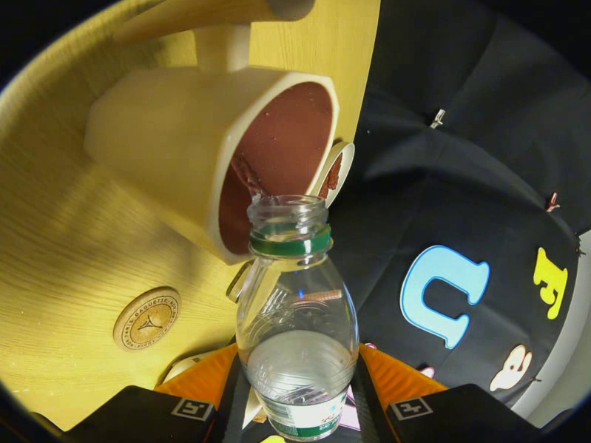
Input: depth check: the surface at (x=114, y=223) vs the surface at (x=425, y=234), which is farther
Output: The surface at (x=425, y=234)
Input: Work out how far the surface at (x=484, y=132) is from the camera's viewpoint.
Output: 70.2cm
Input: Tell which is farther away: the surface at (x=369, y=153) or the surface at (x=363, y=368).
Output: The surface at (x=369, y=153)
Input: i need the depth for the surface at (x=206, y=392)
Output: 7.3cm
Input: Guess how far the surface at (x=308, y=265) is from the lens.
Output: 8.8cm
